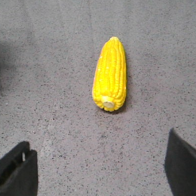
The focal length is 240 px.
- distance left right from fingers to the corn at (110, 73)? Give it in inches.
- Right by 0.8 inches.
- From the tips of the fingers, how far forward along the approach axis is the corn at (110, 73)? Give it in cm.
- 26.1 centimetres.
